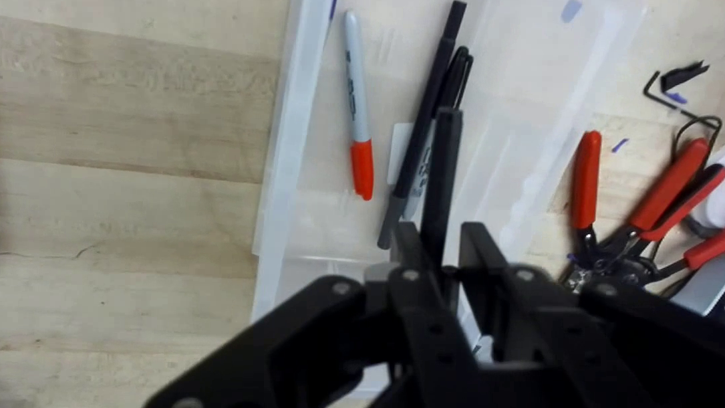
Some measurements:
Measured from the camera, the black pen located at x=444, y=170 is 16cm away.
Pixel x=146, y=378 has a depth from the camera of 45cm.
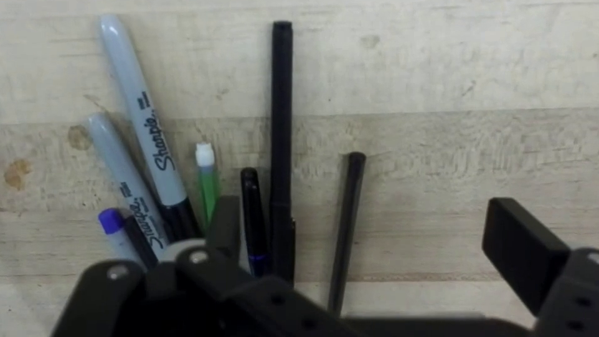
Measured from the camera, the green-and-white pen located at x=207, y=178 is 21cm away.
The long black pen located at x=282, y=123 has a depth from the camera of 20cm.
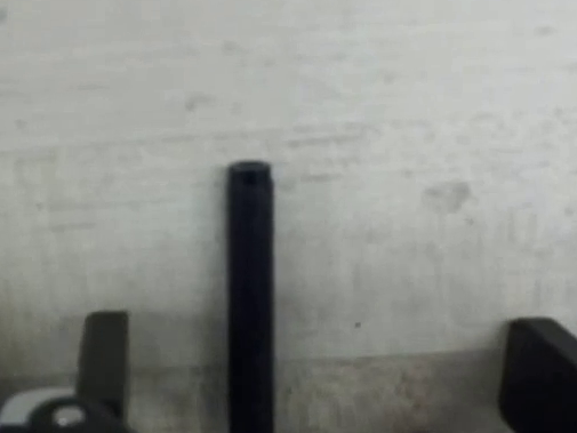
Measured from the camera, pixel x=9, y=367 is 16cm away.
Pixel x=576, y=216 has a depth from the camera of 16cm.
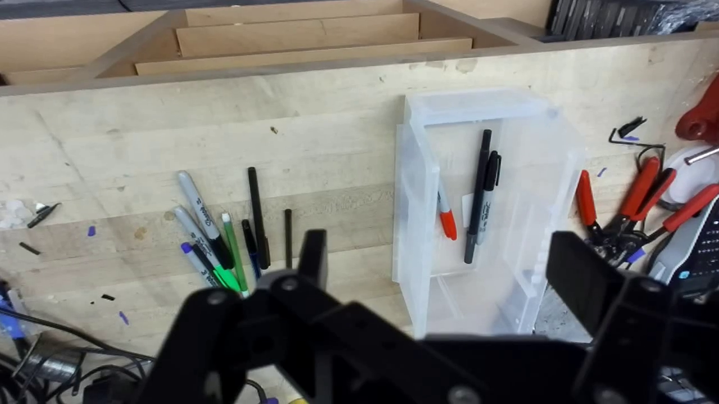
Measured from the camera, the green-capped marker located at x=226, y=278 is 50cm away.
The black pen located at x=258, y=215 has a depth from the camera of 47cm.
